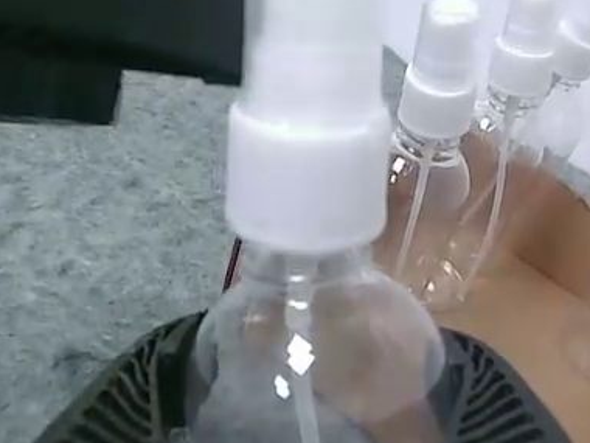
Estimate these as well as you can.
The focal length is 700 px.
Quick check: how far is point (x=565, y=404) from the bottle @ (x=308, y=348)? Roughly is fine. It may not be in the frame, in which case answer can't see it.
about 23 cm

